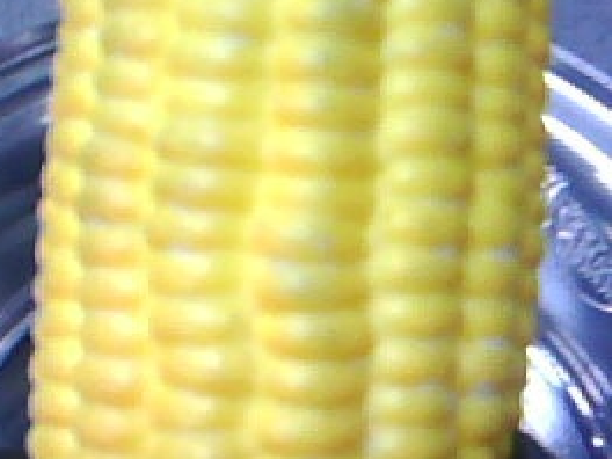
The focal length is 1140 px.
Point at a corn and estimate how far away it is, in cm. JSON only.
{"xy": [293, 242], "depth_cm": 8.5}
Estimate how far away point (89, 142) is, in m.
0.09
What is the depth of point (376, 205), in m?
0.09
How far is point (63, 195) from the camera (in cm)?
9.3
